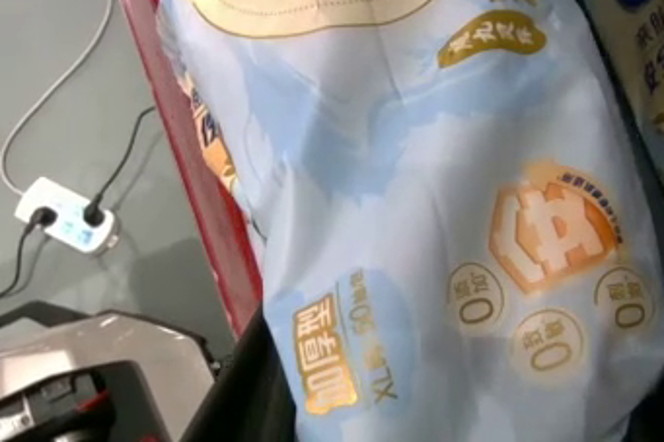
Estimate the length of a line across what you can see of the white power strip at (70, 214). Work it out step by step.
Physical span ≈ 8.9 cm
Edge pixels: (58, 238), (81, 195)
Span in the image = √((81 − 58)² + (238 − 195)²) = 49 px
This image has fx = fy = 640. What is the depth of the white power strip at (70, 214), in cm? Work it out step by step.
Distance = focal length × physical span / span in the image = 640 × 8.9 / 49 = 116.2 cm
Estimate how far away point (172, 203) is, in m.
1.165
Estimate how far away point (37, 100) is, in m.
1.227
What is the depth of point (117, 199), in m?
1.171
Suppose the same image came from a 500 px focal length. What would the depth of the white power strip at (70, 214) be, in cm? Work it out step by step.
Distance = focal length × physical span / span in the image = 500 × 8.9 / 49 = 90.8 cm
